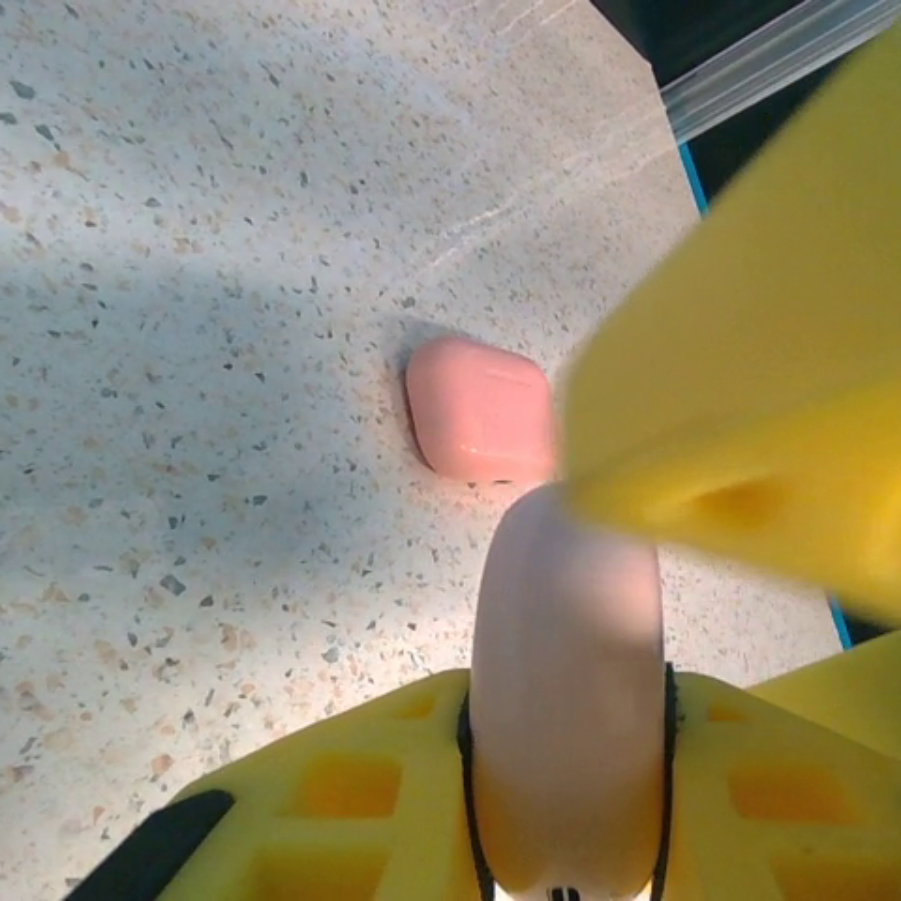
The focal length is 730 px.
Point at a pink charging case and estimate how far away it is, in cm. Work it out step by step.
Pixel: (479, 398)
Edge pixels: (479, 344), (479, 479)
Apparent size = 479 - 344 = 135 px
Physical size ≈ 4.1 cm
Distance from the camera = focal length * physical size / apparent size = 730 * 4.1 / 135 = 22.2 cm
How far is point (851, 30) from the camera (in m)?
0.582
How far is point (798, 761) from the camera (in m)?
0.069
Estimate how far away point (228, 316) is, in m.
0.173
